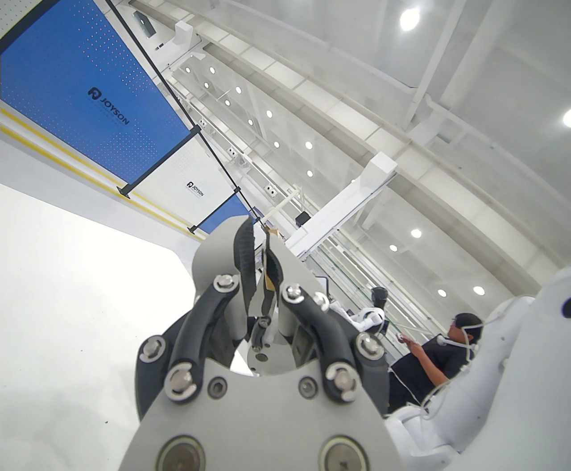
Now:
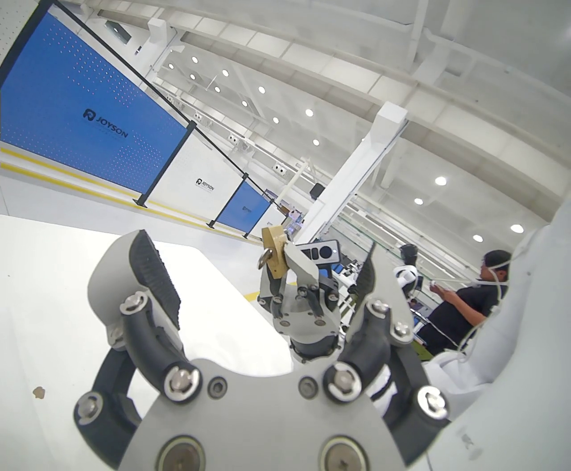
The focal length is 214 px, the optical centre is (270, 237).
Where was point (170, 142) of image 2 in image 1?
[170, 140]
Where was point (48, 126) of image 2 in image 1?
[49, 94]
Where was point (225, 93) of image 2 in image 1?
[233, 108]
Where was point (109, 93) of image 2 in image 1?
[120, 78]
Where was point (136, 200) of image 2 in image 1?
[120, 189]
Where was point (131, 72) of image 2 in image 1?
[148, 64]
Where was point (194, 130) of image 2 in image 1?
[197, 134]
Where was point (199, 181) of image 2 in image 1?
[190, 184]
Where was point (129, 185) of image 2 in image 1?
[117, 172]
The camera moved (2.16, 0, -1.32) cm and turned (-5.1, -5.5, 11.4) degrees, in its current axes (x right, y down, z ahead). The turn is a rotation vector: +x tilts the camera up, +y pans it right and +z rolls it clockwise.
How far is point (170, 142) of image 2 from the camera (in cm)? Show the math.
In image 1: (170, 140)
Lens distortion: small
Corrected for the turn = (170, 140) rotated by (5.1, 5.5, -11.4) degrees = (172, 141)
Disparity in x = 172 - 170 = 2 px, too small to triangulate
Estimated depth ≈ 232.3 cm
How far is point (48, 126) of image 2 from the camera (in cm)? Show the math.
In image 1: (49, 94)
Lens distortion: too large to triangulate
Estimated depth ≈ 147.1 cm
